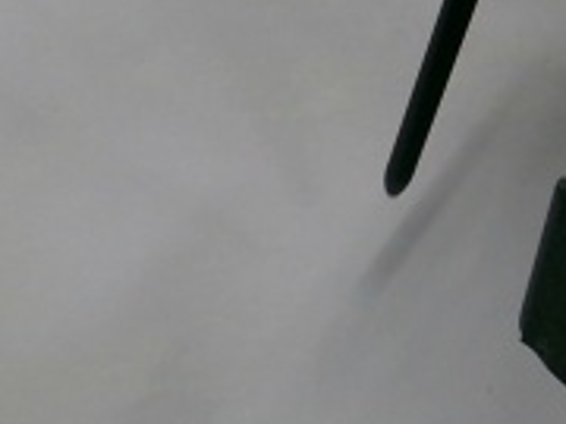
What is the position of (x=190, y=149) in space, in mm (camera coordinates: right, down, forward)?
(-32, -21, 234)

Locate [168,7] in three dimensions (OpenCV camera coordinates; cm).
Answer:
(-4.6, -8.0, 27.2)

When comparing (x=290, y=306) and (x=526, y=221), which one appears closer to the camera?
(x=290, y=306)

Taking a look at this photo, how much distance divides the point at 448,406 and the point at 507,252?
0.063 metres

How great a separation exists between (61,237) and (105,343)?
3.8 centimetres

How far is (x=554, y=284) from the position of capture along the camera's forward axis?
92 mm

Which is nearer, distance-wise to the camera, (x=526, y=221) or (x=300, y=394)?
(x=300, y=394)

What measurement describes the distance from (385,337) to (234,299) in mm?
47

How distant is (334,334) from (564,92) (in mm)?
156

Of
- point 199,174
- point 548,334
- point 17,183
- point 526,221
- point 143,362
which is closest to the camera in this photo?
point 548,334

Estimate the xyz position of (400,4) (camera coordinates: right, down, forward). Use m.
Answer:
(0.047, -0.087, 0.308)

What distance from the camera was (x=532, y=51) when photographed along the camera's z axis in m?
0.311

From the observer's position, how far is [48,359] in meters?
0.178

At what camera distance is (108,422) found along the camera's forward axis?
17.3cm

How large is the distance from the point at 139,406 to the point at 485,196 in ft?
0.474

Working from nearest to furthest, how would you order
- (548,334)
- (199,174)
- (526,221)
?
(548,334)
(199,174)
(526,221)

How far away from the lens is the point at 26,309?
0.185 metres

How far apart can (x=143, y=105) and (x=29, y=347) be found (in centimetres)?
9.9

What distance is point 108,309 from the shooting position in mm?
192

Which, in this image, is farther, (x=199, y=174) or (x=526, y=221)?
(x=526, y=221)

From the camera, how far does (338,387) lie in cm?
19.8

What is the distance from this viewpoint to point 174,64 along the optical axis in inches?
10.03

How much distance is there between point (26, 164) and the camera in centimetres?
21.2
